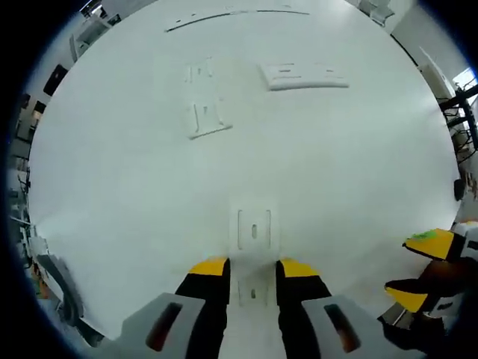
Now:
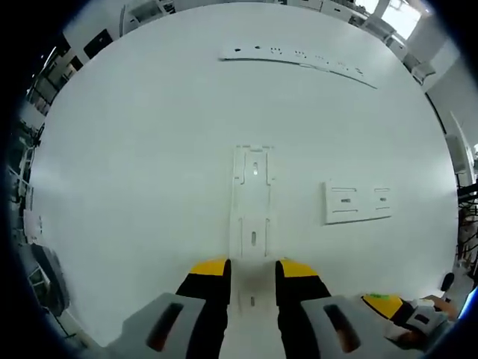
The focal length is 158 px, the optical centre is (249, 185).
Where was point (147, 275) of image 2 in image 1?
[125, 198]
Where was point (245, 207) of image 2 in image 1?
[196, 98]
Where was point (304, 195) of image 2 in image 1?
[244, 77]
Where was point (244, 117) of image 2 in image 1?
[188, 53]
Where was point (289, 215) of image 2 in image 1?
[234, 92]
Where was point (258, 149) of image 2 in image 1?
[201, 64]
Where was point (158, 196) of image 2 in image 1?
[130, 124]
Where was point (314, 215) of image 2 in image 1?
[258, 87]
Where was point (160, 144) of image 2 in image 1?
[128, 94]
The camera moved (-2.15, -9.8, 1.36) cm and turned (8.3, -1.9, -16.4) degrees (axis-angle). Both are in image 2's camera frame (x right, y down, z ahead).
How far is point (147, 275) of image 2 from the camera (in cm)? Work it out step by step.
Same point in image 1: (125, 198)
Lens distortion: too large to triangulate
Depth ≈ 11.9 cm
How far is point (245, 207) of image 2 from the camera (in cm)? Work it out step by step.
Same point in image 1: (196, 98)
Lens distortion: too large to triangulate
Depth ≈ 13.7 cm
